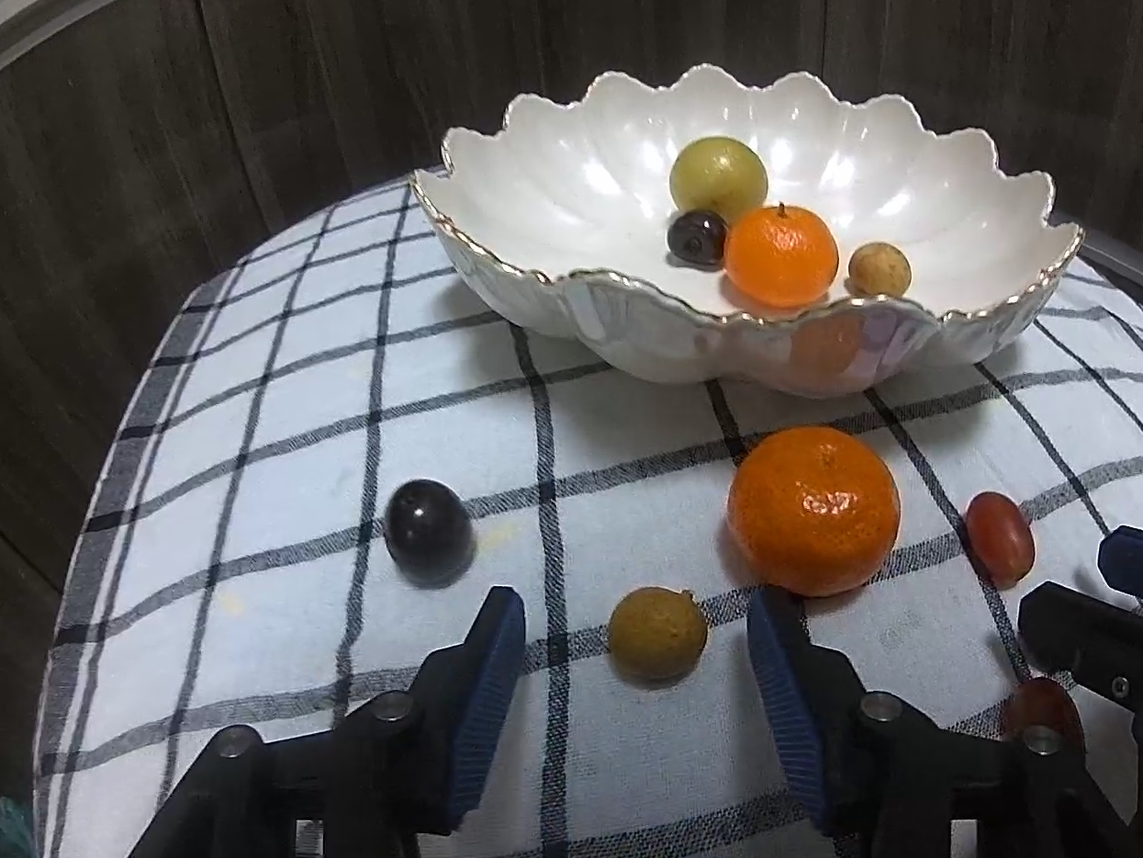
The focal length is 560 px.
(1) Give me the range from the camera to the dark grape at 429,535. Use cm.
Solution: 14 cm.
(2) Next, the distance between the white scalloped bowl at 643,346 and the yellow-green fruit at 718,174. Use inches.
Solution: 5 in.
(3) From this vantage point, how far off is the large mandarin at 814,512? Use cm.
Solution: 12 cm.
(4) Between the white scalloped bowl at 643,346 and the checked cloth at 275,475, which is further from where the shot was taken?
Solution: The checked cloth.
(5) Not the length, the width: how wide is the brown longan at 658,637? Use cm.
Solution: 2 cm.
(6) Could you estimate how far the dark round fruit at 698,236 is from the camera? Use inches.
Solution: 9 in.
